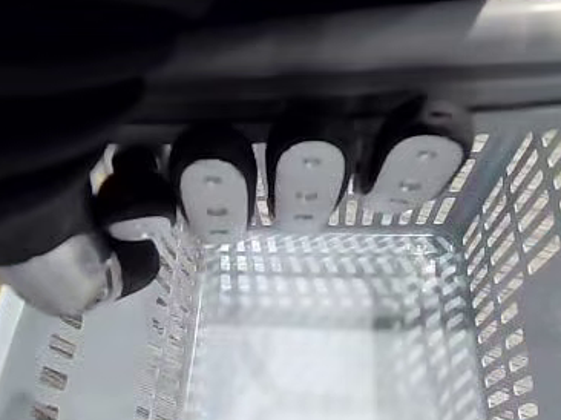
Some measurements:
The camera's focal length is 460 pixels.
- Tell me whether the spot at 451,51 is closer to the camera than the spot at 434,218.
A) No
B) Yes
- B
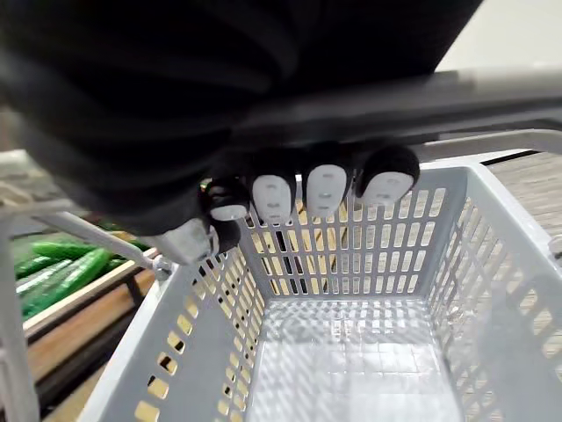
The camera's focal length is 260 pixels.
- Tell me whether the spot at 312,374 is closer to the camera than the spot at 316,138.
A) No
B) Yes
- A
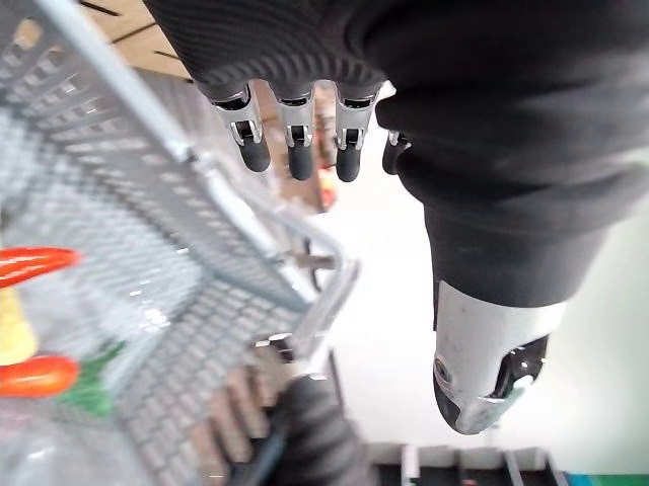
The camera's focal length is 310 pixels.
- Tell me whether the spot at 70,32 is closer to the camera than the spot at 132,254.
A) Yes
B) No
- A
